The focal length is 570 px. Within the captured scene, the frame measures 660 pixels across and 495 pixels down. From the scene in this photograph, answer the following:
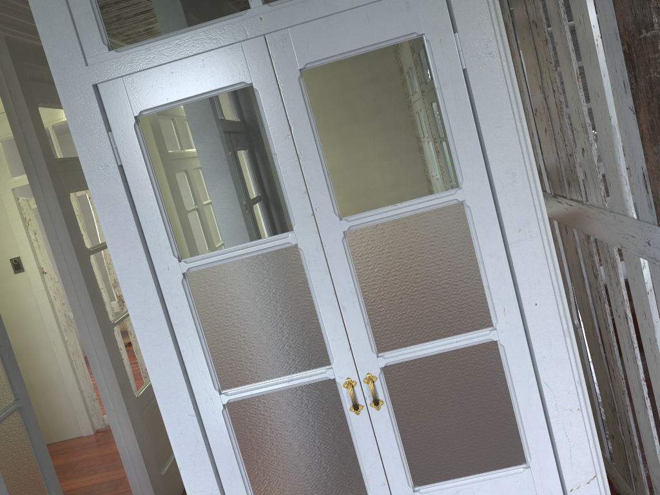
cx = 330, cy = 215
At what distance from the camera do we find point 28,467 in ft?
7.46

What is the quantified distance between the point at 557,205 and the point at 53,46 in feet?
6.31

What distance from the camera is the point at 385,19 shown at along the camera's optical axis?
159 cm

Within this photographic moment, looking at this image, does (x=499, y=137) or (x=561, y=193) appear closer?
(x=499, y=137)

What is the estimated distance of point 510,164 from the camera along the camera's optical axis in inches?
63.4

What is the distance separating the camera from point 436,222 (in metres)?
1.67

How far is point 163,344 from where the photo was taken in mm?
1744

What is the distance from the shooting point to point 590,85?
1737 millimetres

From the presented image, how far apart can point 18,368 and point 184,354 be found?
1.04 metres

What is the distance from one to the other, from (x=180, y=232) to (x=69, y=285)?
1612 mm

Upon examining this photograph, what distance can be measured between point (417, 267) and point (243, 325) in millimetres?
559

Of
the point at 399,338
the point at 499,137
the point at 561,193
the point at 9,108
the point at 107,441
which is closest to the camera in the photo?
the point at 499,137

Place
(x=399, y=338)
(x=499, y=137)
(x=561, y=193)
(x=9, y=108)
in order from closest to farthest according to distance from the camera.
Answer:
(x=499, y=137) < (x=399, y=338) < (x=561, y=193) < (x=9, y=108)

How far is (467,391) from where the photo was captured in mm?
1735

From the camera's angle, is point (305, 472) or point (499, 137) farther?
point (305, 472)

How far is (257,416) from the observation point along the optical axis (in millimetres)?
1786

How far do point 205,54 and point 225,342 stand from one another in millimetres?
862

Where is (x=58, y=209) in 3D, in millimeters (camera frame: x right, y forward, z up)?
(-1403, 2954, 30)

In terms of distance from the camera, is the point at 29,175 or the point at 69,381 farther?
the point at 69,381

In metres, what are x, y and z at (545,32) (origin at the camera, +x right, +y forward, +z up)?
(0.76, 2.00, 0.64)

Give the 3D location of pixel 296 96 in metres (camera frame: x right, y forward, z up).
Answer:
(-0.09, 1.63, 0.34)

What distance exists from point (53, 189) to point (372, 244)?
2.00 meters

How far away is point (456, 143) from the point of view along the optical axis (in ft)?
5.32
